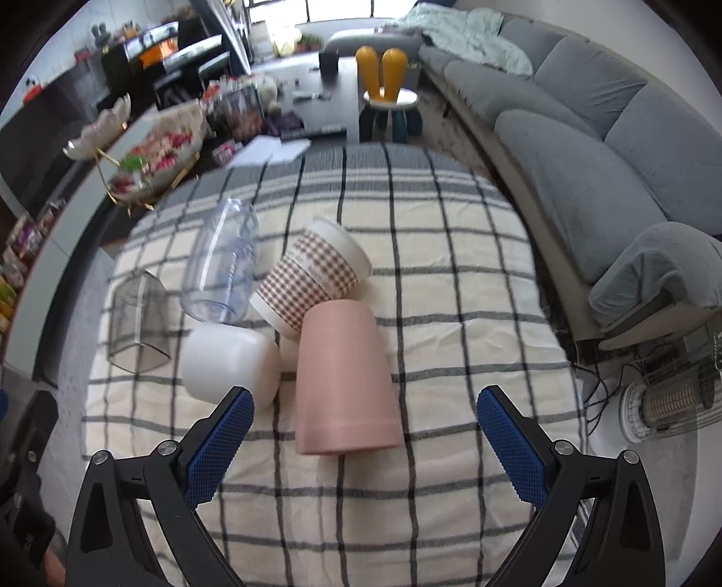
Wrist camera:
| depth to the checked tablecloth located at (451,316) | 25.0 cm |
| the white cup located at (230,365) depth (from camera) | 17.5 cm |
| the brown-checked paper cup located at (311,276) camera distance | 20.8 cm |
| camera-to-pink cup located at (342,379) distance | 16.5 cm |
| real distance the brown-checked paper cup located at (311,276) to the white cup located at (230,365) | 8.9 cm |
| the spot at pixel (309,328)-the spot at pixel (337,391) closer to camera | the spot at pixel (337,391) |
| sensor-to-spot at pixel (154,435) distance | 19.9 cm |
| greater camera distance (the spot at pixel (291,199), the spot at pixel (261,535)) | the spot at pixel (291,199) |
